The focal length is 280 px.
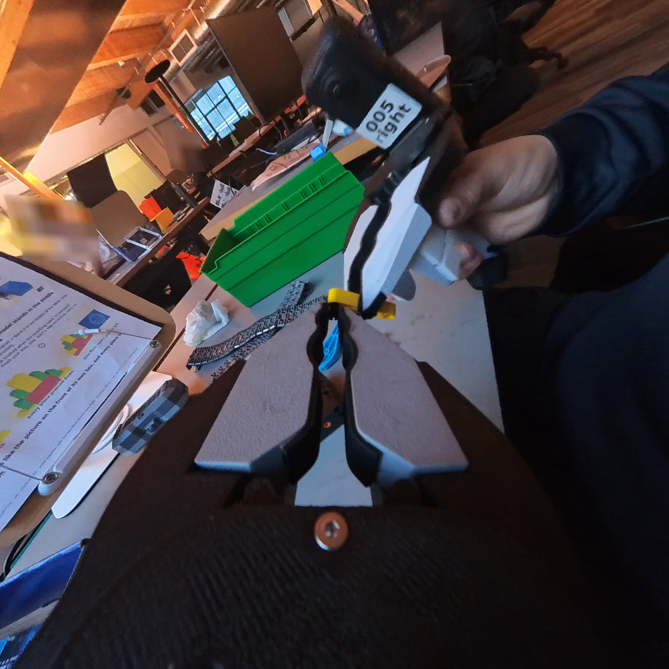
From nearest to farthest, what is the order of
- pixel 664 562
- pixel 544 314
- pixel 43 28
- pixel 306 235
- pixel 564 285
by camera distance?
pixel 664 562
pixel 544 314
pixel 306 235
pixel 564 285
pixel 43 28

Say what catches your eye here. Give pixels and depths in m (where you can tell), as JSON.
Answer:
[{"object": "green bin", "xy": [286, 239], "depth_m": 0.443}, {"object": "small black pin", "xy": [330, 307]}, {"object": "board", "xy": [54, 362], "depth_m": 0.365}]

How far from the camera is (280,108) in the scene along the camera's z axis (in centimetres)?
117.3

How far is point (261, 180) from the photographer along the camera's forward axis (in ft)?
2.478

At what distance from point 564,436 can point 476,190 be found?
0.174m

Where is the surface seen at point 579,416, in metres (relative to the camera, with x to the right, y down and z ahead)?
(0.159, 0.053, 0.182)

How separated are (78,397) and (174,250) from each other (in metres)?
2.133

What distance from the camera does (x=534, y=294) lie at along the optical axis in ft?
1.066

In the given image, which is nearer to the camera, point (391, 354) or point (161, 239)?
point (391, 354)

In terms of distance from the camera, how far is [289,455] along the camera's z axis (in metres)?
0.068

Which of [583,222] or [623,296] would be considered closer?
[623,296]

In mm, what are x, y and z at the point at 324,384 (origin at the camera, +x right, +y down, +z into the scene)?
(-9, 46, 254)

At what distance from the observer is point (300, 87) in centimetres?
131.3

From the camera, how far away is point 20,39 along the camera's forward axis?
134.82 inches

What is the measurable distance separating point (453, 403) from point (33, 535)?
602 millimetres

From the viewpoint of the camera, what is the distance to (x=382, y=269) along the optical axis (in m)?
0.151

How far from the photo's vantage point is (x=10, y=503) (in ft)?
0.946

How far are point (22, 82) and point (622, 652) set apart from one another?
676.4 centimetres
